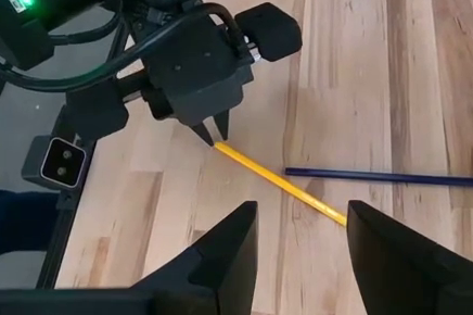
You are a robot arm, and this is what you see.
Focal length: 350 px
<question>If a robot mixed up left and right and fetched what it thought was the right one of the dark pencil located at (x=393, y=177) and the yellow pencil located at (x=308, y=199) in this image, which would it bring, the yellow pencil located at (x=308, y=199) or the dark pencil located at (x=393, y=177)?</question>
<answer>the yellow pencil</answer>
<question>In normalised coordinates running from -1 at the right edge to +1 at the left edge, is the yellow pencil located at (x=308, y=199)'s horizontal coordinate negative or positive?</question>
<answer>negative</answer>
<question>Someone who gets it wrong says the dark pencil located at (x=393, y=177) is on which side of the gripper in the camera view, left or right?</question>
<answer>left</answer>
